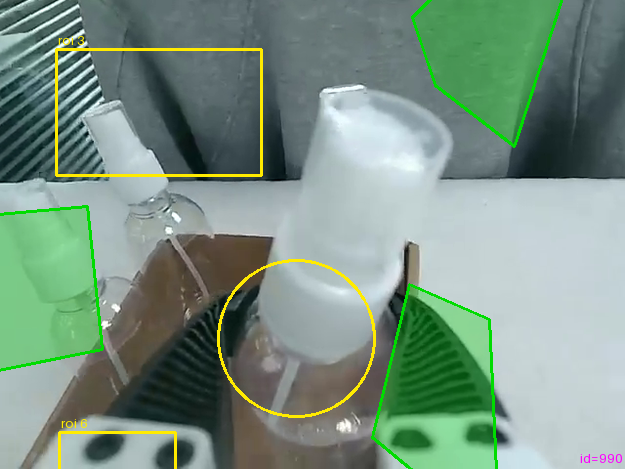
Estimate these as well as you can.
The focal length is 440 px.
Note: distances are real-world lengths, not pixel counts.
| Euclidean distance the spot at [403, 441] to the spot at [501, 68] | 0.321 meters |
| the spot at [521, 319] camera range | 0.262 meters |
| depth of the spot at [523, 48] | 0.315 meters |
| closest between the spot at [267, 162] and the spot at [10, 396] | The spot at [10, 396] |
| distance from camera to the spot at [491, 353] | 0.249 meters |
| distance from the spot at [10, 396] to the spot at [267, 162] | 0.271 meters |
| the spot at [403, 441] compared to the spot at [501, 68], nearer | The spot at [403, 441] |
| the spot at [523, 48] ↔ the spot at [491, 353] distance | 0.215 meters |
